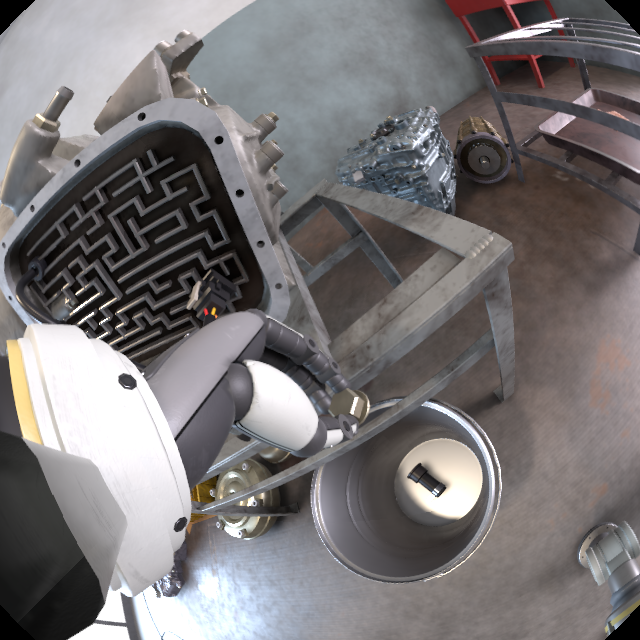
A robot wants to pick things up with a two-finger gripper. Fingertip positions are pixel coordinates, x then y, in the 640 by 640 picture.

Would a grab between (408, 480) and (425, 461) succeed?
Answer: Yes

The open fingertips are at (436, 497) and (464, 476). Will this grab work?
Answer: No

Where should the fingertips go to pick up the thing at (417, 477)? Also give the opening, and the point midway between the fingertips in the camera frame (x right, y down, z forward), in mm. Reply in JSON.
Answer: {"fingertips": [[422, 488], [437, 472]], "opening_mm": 50, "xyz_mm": [237, 346, 446]}

